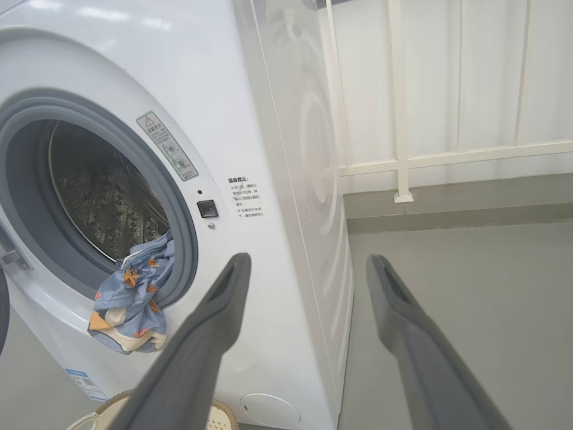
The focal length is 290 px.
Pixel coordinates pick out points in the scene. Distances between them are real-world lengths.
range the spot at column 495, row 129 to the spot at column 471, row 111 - 108 millimeters
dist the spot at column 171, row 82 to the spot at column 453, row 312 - 710 millimeters
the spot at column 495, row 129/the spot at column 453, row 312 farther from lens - the spot at column 495, row 129
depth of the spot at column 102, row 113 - 320 millimeters
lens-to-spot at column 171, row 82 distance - 267 millimeters
